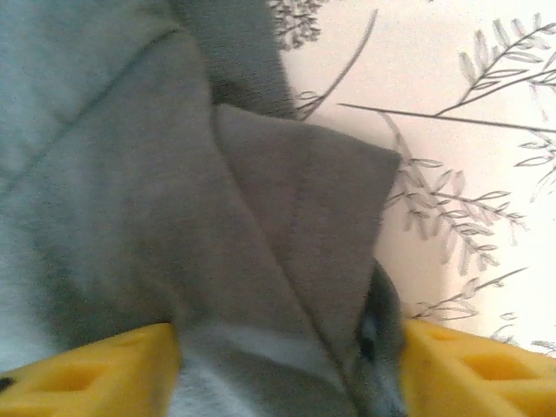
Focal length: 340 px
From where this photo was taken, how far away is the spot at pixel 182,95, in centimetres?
roughly 8.5 centimetres
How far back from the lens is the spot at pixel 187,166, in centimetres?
roughly 8.7 centimetres
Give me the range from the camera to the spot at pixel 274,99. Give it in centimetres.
roughly 8.3 centimetres
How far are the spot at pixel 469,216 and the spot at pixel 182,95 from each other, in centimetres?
roughly 8.1 centimetres
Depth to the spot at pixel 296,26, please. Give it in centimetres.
roughly 8.0 centimetres
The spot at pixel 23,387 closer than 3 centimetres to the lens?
no
